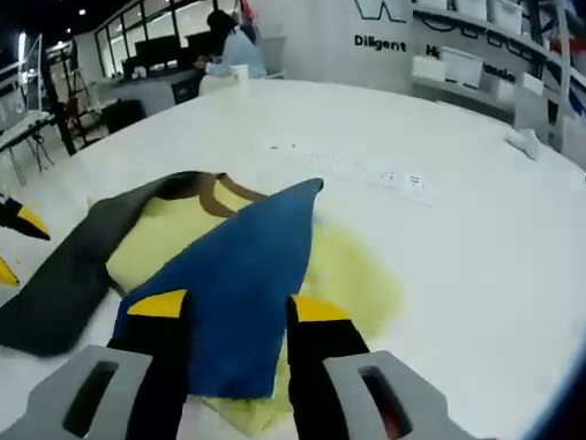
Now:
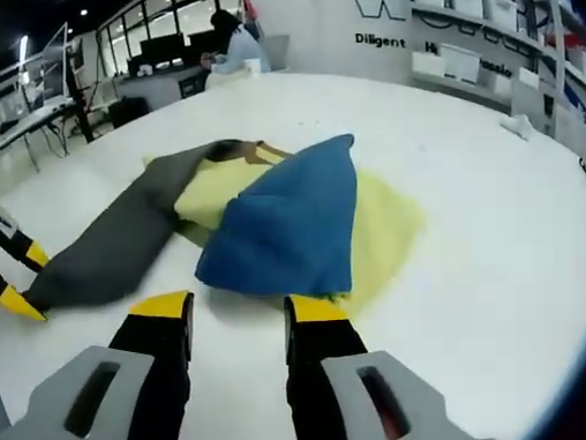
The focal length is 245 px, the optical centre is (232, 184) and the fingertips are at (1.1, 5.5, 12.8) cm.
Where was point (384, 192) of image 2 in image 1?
[352, 257]
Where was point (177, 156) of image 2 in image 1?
[123, 197]
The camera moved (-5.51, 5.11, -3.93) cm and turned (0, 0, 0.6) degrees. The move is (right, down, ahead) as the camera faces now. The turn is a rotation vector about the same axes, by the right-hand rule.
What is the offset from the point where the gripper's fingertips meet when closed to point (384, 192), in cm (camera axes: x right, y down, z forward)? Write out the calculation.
Match in image 1: (352, 257)
Lens distortion: too large to triangulate
Estimated depth ≈ 21.9 cm
Right of the camera ≈ 15.8 cm
Down from the camera ≈ 0.8 cm
From the fingertips = (right, down, depth) - fingertips = (15.8, 0.8, 21.9) - (1.1, 5.5, 12.8) = (14.7, -4.7, 9.1) cm
Would closing now pinch that exact spot? no
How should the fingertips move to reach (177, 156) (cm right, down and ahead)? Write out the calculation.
Match in image 1: (123, 197)
Lens distortion: too large to triangulate
Estimated depth ≈ 29.8 cm
Right of the camera ≈ -6.9 cm
Down from the camera ≈ -3.4 cm
From the fingertips = (right, down, depth) - fingertips = (-6.9, -3.4, 29.8) - (1.1, 5.5, 12.8) = (-8.0, -8.9, 17.0) cm
Would closing now pinch that exact spot? no
